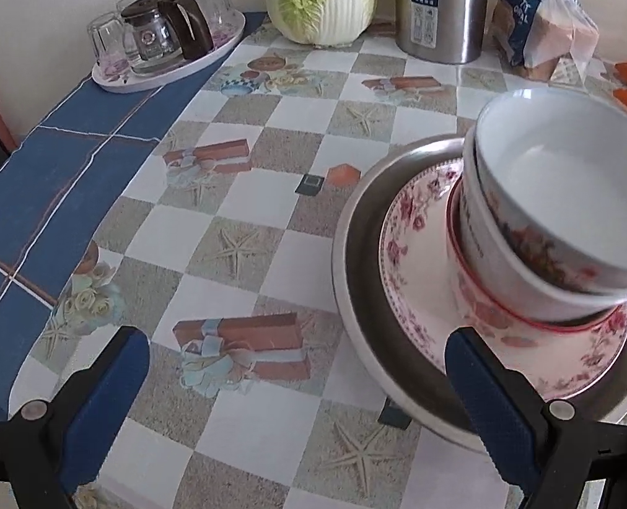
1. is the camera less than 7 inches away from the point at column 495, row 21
No
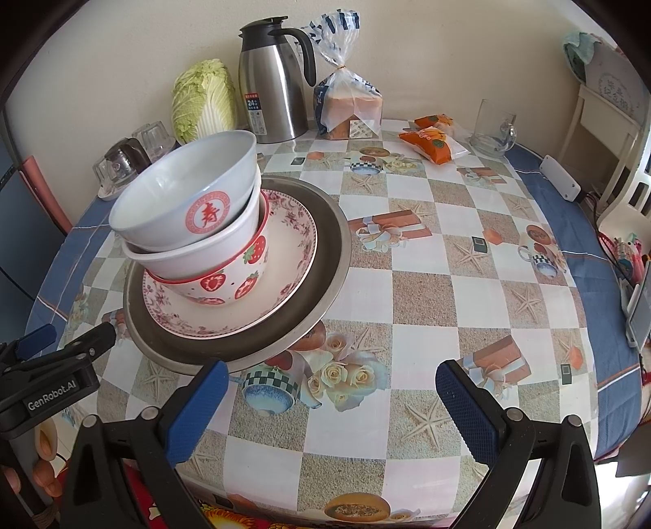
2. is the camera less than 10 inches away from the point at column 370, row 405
Yes
